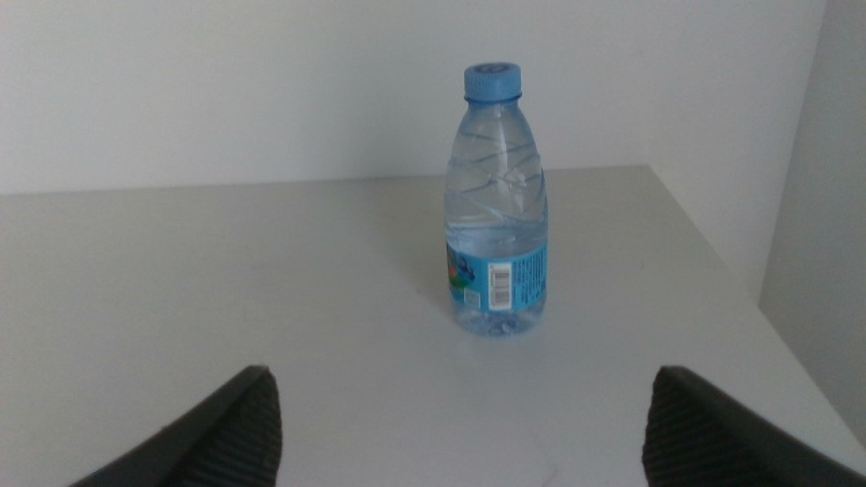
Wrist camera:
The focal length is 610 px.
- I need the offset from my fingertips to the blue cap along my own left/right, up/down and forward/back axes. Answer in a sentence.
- The move that takes the tool tip to the blue cap, in its own frame, is 2.4 centimeters to the right, 4.0 centimeters up and 23.3 centimeters forward.
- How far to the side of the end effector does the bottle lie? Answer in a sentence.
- Measured sideways from the fingers, the position of the bottle is 2.8 centimeters to the right.
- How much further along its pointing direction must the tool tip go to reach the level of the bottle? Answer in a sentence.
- In the gripper's forward direction, the gap from the tips to the bottle measures 24.2 centimeters.
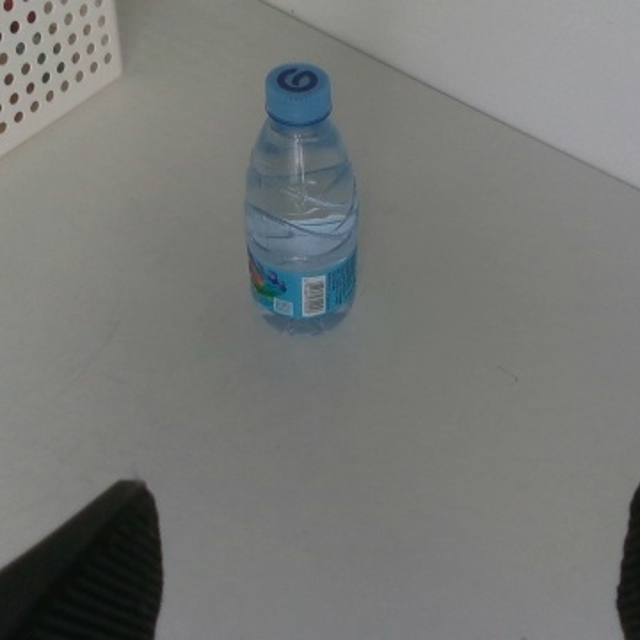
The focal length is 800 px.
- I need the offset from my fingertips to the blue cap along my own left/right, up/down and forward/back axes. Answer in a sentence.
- The move that takes the tool tip to the blue cap, in its own frame, is 3.5 centimeters to the left, 4.4 centimeters up and 30.0 centimeters forward.
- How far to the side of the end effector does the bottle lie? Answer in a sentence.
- Measured sideways from the fingers, the position of the bottle is 3.4 centimeters to the left.
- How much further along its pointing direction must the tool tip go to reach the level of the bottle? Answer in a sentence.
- In the gripper's forward direction, the gap from the tips to the bottle measures 30.2 centimeters.
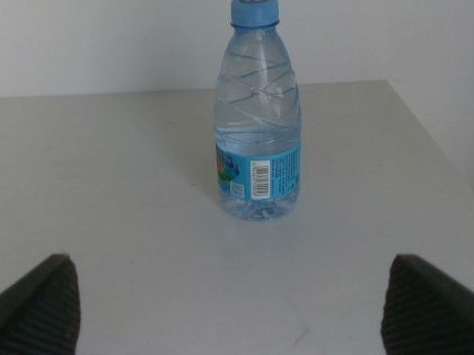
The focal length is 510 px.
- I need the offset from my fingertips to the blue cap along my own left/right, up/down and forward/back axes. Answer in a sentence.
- The move that takes the tool tip to the blue cap, in its own frame, is 2.4 centimeters to the right, 4.3 centimeters up and 23.3 centimeters forward.
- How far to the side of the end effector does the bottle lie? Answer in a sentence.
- Measured sideways from the fingers, the position of the bottle is 2.8 centimeters to the right.
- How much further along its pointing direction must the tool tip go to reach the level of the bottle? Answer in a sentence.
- In the gripper's forward direction, the gap from the tips to the bottle measures 24.2 centimeters.
